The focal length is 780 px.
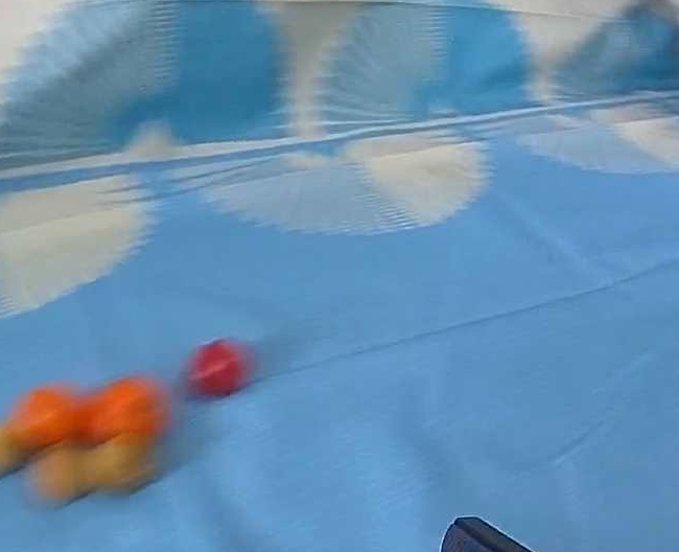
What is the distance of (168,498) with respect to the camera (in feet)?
1.105

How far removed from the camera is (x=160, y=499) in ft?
1.104

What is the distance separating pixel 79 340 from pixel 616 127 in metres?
0.574

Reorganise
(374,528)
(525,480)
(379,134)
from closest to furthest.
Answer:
(374,528), (525,480), (379,134)

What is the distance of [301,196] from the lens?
589 mm

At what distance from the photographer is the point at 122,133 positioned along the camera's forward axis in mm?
576

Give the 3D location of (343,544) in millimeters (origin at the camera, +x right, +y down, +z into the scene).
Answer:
(4, 113, 321)

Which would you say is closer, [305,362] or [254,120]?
[305,362]

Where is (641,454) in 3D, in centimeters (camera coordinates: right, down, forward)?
(16.0, 8.7, 37.8)

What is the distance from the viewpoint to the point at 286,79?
653 mm

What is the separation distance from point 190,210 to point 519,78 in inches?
16.03

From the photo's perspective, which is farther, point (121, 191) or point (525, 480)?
point (121, 191)

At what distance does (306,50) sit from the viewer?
2.146ft

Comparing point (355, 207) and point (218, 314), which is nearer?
point (218, 314)

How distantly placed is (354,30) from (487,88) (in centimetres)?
16.7

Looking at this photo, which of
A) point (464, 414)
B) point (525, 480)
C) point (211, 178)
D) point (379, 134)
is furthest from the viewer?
point (379, 134)

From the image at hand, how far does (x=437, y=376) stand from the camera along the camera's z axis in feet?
1.388

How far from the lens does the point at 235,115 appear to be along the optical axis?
63.1cm

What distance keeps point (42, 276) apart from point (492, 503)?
1.039 ft

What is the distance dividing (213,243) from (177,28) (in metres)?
0.171

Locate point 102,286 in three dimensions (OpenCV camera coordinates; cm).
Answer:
(-14.8, 0.6, 47.7)

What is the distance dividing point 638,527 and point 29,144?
46.4 cm

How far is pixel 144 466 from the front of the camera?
34.6 centimetres
